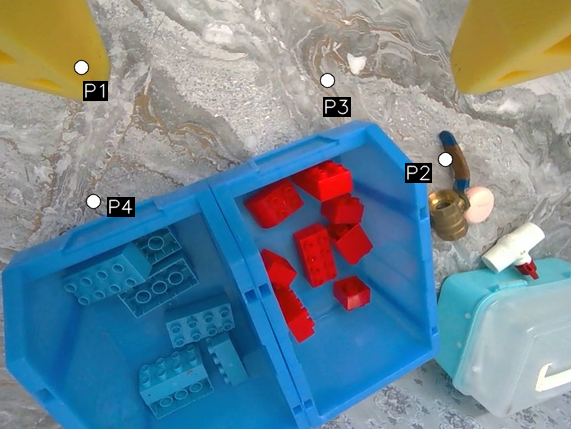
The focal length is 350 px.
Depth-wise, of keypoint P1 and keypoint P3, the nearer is keypoint P1.
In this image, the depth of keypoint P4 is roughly 29 centimetres.
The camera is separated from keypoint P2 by 42 centimetres.
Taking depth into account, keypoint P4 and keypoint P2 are 38 centimetres apart.
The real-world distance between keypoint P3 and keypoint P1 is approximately 28 centimetres.
